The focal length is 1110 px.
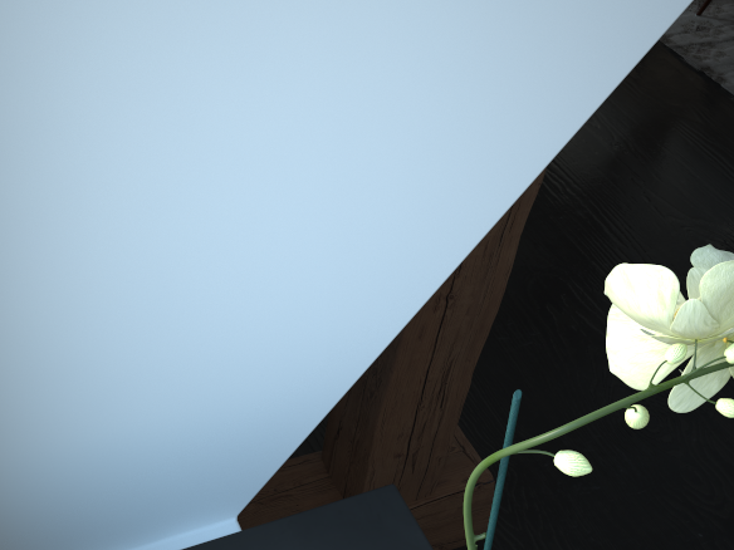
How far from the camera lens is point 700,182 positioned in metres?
2.89

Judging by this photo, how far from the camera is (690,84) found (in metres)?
3.30

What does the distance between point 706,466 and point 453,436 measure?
64 cm

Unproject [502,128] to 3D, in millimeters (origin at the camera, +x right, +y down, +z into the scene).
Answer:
(79, -86, 660)

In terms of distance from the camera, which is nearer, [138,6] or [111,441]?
[138,6]

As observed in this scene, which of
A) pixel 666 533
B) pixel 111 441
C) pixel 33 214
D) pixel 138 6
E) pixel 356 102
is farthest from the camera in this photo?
pixel 666 533

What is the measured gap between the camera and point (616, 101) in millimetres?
3199

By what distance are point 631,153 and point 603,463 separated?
1139 mm

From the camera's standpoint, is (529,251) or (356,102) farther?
(529,251)

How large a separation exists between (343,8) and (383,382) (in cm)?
110

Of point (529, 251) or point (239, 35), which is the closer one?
point (239, 35)

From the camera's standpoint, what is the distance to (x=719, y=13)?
368cm

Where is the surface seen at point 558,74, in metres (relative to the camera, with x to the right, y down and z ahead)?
(0.11, -0.12, 0.65)

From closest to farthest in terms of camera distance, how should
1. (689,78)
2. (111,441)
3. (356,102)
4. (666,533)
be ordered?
(356,102) → (111,441) → (666,533) → (689,78)

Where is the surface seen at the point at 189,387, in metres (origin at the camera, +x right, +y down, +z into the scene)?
(-0.11, 0.07, 0.68)

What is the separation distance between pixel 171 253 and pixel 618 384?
1.80 metres

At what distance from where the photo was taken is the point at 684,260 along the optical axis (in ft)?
8.61

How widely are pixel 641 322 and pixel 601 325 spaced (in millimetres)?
2169

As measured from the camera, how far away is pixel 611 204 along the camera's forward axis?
110 inches

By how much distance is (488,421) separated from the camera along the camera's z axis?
2.18 meters

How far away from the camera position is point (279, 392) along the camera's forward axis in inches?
28.2

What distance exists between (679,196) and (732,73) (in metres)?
0.72

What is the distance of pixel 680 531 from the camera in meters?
1.99
